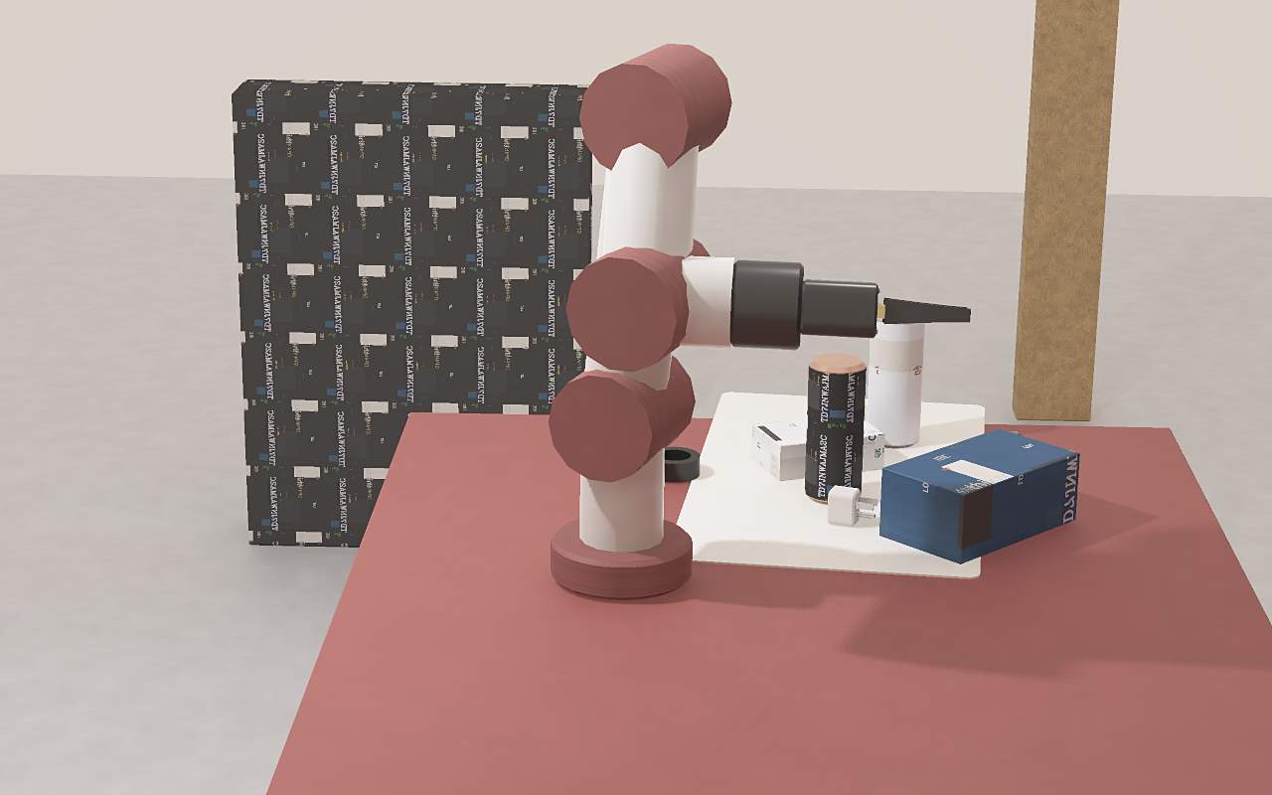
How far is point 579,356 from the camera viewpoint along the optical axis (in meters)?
4.22

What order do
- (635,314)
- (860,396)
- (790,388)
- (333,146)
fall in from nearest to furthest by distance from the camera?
1. (635,314)
2. (860,396)
3. (333,146)
4. (790,388)

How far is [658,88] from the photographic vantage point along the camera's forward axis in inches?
78.76

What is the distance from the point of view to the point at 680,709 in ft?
6.37

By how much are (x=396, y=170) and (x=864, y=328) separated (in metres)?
2.25

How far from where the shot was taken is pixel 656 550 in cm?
215.7

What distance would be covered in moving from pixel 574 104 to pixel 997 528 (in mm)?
1974

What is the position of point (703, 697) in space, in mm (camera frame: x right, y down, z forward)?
(52, 231, 1964)

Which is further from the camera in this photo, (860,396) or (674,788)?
(860,396)

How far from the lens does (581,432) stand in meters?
2.11

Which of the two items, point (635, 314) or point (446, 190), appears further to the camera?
point (446, 190)

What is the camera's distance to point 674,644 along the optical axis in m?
2.06

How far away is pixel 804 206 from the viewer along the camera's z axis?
6.72 meters

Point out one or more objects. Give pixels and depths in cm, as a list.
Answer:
- charger (848, 506): 230.4 cm
- box (979, 495): 222.2 cm

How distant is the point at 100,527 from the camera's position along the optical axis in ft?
14.51

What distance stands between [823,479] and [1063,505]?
8.69 inches

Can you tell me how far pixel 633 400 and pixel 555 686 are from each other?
0.832 feet

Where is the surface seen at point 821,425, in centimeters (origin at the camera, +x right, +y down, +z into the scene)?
(17.1, 2.6, 234.3)
